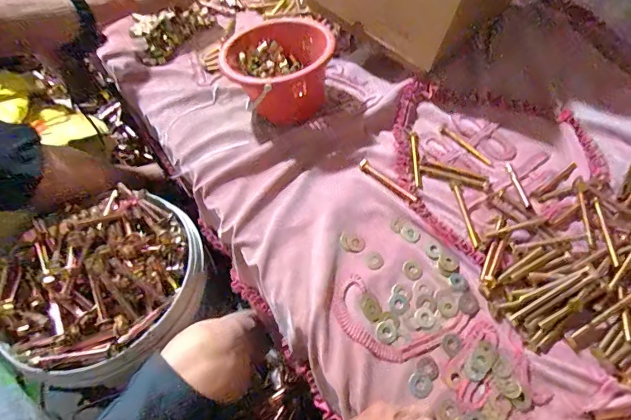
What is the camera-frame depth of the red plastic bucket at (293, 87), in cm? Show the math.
Edge pixels: (219, 54), (333, 54)
True span parallel to the image plane: about 18.6 cm
Apparent span = 333 - 219 = 114 px
Focal length: about 400 px
Distance from the camera = focal length * true span / apparent span = 400 * 18.6 / 114 = 65.3 cm
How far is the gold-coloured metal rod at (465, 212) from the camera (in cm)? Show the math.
Edge pixels: (454, 183), (478, 250)
True span parallel to the image plane: about 10.1 cm
Apparent span = sqrt((478 - 454)^2 + (250 - 183)^2) = 71 px
Distance from the camera = focal length * true span / apparent span = 400 * 10.1 / 71 = 56.9 cm
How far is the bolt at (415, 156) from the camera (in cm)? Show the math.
Edge pixels: (412, 131), (418, 188)
True span parallel to the image plane: about 8.9 cm
Apparent span = sqrt((418 - 412)^2 + (188 - 131)^2) = 57 px
Distance from the camera = focal length * true span / apparent span = 400 * 8.9 / 57 = 62.5 cm
